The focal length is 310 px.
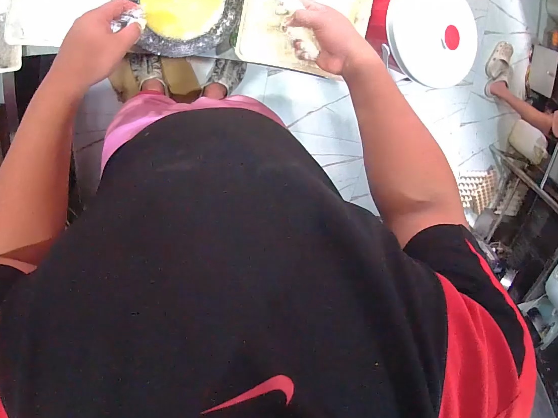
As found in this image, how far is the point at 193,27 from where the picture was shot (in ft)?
1.48

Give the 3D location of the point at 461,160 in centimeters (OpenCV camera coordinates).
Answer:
(128.5, -32.9, 185.6)

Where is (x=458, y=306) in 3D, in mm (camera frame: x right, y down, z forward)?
(130, 66, 183)

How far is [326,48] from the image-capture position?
0.42 m

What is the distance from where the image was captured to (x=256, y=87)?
4.387 ft

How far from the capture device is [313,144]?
63.79 inches

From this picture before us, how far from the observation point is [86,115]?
122.7cm

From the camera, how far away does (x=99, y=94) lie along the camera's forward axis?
120.1cm

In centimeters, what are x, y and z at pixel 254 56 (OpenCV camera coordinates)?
(-3.3, -26.5, 49.1)

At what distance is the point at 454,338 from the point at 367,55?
0.38 meters

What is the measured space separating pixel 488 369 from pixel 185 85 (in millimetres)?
1439

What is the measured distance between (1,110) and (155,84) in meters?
0.79

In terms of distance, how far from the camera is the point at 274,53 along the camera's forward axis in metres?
0.49

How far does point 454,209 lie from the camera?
334 millimetres

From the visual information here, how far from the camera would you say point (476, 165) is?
1.89 meters

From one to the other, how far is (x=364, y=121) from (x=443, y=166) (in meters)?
0.13
